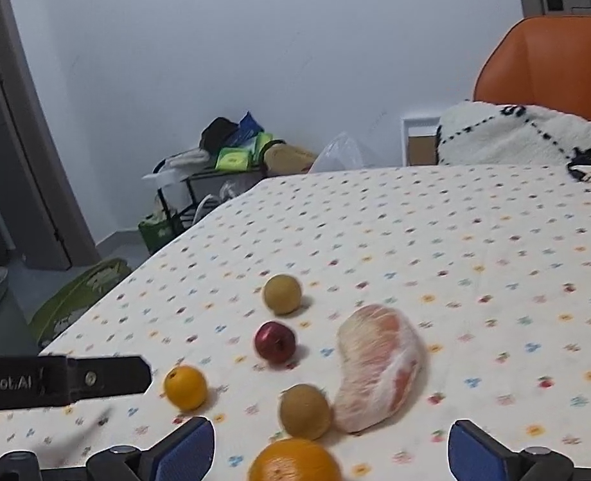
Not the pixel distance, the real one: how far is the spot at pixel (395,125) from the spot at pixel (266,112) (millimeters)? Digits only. 546
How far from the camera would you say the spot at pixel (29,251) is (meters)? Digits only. 2.949
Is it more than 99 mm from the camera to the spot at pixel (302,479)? Yes.
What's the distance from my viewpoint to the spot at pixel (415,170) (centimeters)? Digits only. 52.7
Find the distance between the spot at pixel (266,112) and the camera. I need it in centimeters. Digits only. 195.9
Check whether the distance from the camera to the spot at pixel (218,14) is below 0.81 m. No.
